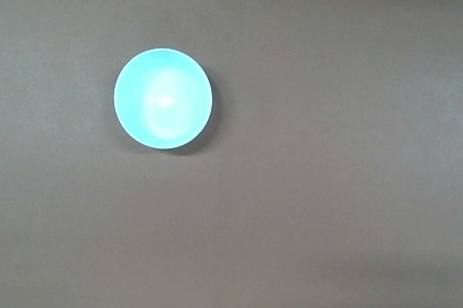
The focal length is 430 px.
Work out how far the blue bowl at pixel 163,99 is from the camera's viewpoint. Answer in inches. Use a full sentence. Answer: The blue bowl at pixel 163,99 appears at a camera distance of 22.0 in.
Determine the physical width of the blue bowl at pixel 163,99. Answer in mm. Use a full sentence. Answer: To fit around the blue bowl at pixel 163,99, the fingers should spread 120 mm.
